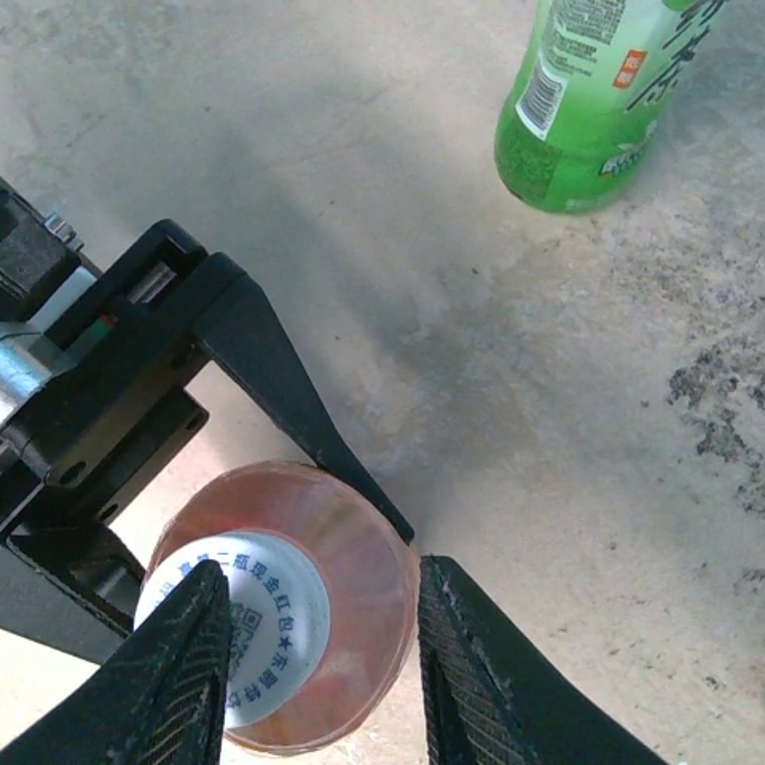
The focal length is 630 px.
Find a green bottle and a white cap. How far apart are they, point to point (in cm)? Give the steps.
Green bottle: pixel (606, 62), depth ≈ 21.4 cm
White cap: pixel (276, 588), depth ≈ 10.0 cm
Gap across the image ≈ 17.8 cm
Depth gap = 21.4 - 10.0 = 11.4 cm
Straight-line distance = sqrt(gap across the image^2 + depth gap^2) = sqrt(17.8^2 + 11.4^2) = 21.1 cm
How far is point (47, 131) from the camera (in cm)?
36.1
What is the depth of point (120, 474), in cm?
19.0
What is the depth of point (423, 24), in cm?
34.7
